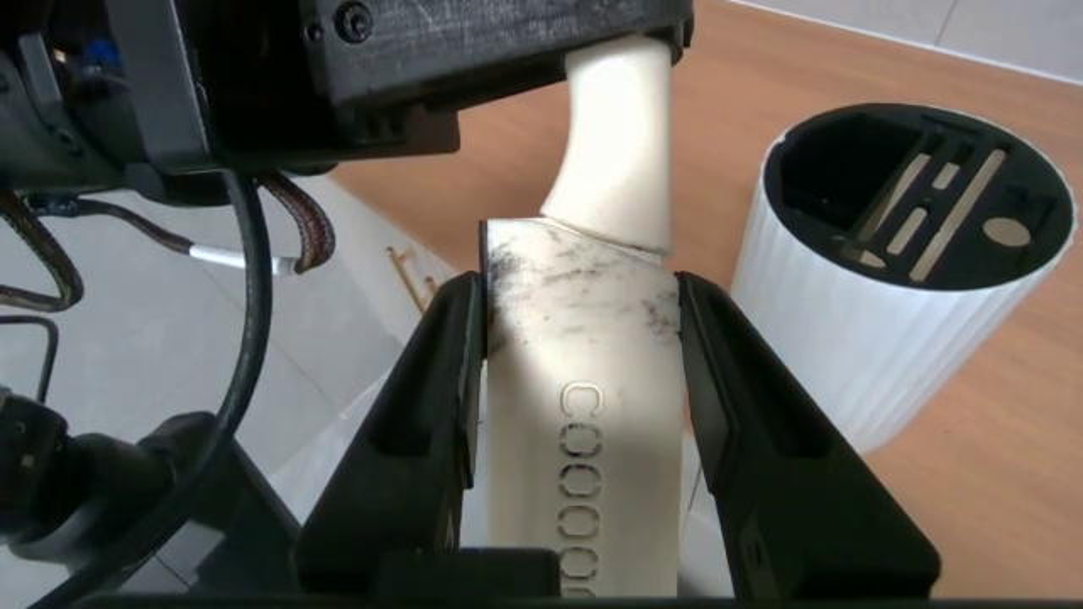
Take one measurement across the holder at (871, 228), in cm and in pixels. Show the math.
True size ≈ 15.9 cm
Opposite edges: (777, 139), (987, 338)
Size in pixels = √((987 - 777)² + (338 - 139)²) = 289 px
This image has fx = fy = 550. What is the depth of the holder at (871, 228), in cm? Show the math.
Distance = focal length × true size / size in pixels = 550 × 15.9 / 289 = 30.3 cm
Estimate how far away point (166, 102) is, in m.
0.12
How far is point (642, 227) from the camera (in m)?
0.15
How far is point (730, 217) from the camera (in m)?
0.57
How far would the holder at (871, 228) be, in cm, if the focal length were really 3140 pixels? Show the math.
Distance = focal length × true size / size in pixels = 3140 × 15.9 / 289 = 172.8 cm
